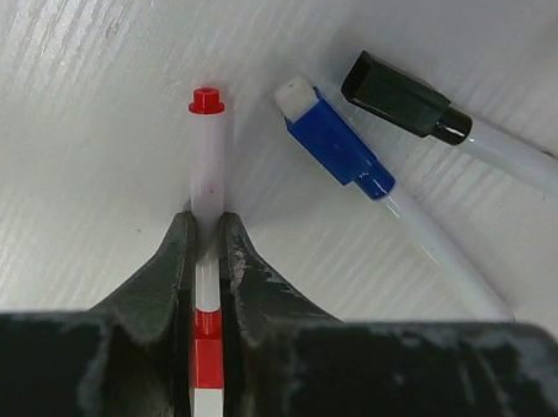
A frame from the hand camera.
Prompt: Hey, how wide's the black cap at (376,86)?
Response: About 1.2 centimeters, judging by the image.

Prompt: What's the biggest dimension of the black cap at (376,86)?
Response: 3.4 centimeters or so.

Prompt: How far does the camera sit from the red cap at (206,102)?
Response: About 12.6 centimeters from the camera.

Prompt: Guess how far the black cap at (376,86) is from the lens.
Response: 11.6 centimeters from the camera.

